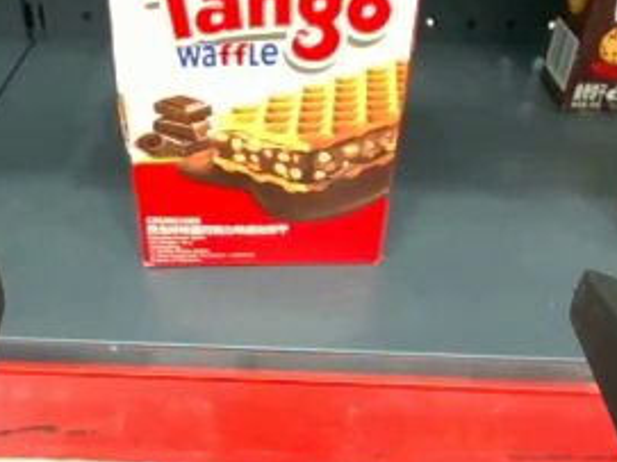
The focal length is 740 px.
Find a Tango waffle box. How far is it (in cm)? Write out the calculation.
Position in the image: (267, 85)
Edges: (117, 85), (406, 85)
Size in pixels = 406 − 117 = 289 px
Actual size ≈ 9.4 cm
Distance from the camera = focal length × actual size ÷ size in pixels = 740 × 9.4 ÷ 289 = 24.1 cm
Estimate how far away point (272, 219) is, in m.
0.27
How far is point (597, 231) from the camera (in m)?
0.30
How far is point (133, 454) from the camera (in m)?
0.26
